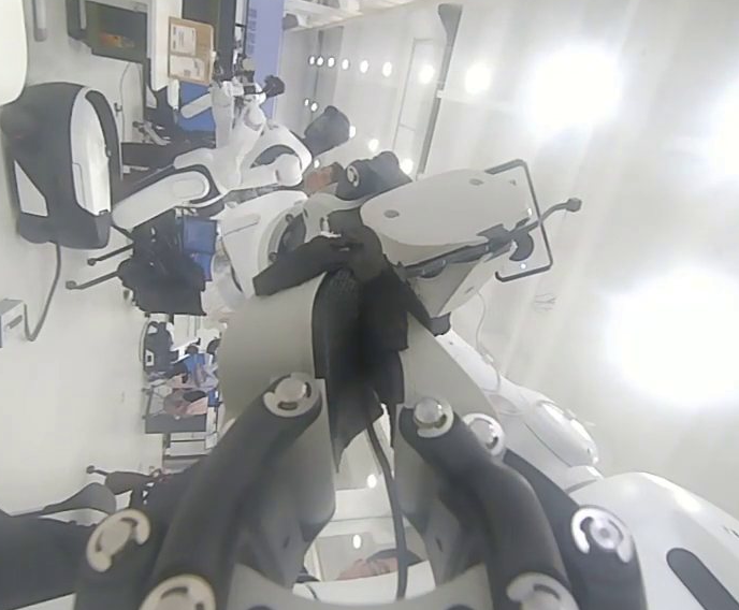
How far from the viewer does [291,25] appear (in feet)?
21.025

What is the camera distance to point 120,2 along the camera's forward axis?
1657 millimetres

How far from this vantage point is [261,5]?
5.672 metres

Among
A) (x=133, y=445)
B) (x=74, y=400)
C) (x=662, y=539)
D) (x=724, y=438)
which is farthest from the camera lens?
(x=133, y=445)

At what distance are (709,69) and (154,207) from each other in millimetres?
4281

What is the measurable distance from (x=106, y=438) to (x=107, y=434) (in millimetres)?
48

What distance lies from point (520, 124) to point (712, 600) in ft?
18.336

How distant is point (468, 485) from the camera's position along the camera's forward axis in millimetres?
80

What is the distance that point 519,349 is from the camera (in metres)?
5.318

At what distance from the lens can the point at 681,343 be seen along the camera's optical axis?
394.3 centimetres

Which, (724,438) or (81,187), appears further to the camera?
(724,438)

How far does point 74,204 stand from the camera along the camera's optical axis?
1908 mm

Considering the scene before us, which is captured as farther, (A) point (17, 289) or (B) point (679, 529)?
(A) point (17, 289)

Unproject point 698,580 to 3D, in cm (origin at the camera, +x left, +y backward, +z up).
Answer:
(-22.9, -33.8, -19.1)

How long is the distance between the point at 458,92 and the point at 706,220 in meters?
3.395

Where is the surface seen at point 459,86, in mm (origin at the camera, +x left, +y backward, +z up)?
(-1149, -6007, 2799)

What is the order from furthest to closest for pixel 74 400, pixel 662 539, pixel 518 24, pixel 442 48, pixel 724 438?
1. pixel 442 48
2. pixel 518 24
3. pixel 724 438
4. pixel 74 400
5. pixel 662 539

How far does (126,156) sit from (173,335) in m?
2.622

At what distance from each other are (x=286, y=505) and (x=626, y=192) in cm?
494.6

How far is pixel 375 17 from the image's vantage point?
6665 millimetres

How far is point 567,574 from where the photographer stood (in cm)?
6.9

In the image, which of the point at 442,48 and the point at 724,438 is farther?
the point at 442,48

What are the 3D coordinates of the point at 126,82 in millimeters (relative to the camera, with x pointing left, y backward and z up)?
(1706, -3323, 1570)
